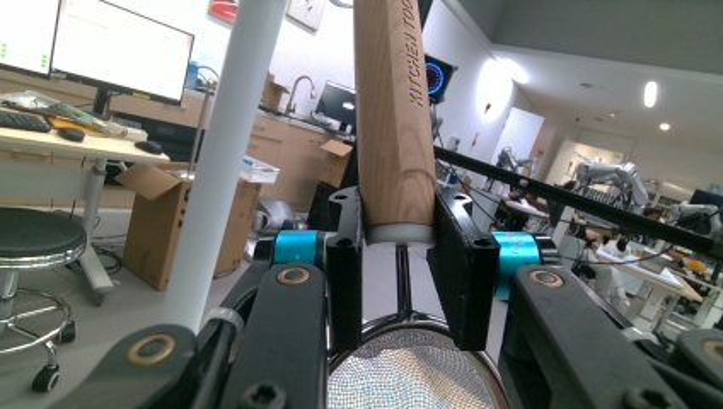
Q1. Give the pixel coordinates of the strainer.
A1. x=394, y=135

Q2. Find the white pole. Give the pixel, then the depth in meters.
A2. x=225, y=154, 0.16 metres

